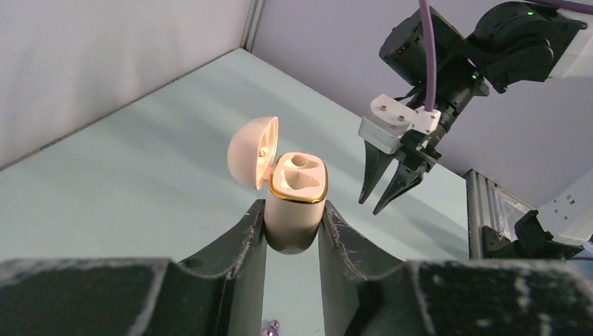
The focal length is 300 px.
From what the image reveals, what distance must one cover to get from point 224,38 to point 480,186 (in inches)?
29.85

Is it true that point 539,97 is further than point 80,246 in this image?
Yes

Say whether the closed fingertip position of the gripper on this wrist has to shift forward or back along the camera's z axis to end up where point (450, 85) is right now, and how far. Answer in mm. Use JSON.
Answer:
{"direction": "forward", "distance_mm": 186}

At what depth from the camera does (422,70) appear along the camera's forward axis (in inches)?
12.81

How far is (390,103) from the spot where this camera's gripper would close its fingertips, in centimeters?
18.9

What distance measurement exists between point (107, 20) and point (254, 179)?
0.452m

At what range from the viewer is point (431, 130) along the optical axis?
282 mm

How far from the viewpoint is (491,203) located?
2.468ft

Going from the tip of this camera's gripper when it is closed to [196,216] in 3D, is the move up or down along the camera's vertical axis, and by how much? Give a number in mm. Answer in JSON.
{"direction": "down", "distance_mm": 52}

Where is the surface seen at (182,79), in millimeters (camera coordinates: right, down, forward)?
(-246, -189, 637)

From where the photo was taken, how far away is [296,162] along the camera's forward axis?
0.389ft

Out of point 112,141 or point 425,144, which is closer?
point 425,144

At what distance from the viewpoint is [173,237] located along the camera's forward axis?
0.410 m

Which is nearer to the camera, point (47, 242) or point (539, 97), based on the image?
point (47, 242)

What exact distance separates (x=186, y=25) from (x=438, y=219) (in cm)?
64.7

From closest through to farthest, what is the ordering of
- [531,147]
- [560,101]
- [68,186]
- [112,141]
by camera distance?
[68,186], [112,141], [560,101], [531,147]

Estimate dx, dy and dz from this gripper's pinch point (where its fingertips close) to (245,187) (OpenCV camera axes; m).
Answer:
(-0.089, 0.014, 0.361)

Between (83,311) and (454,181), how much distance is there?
2.780 feet

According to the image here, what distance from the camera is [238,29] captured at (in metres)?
0.770

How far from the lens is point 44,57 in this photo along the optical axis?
367mm

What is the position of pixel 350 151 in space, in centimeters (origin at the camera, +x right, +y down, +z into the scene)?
(11.8, -3.8, 68.6)

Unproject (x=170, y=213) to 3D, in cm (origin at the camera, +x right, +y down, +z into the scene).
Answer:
(-18.4, 6.5, 43.1)

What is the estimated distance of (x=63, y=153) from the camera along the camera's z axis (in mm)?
431

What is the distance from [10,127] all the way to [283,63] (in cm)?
62.8

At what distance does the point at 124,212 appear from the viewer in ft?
1.338

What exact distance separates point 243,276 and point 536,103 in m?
0.847

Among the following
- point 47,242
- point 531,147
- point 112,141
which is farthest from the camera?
point 531,147
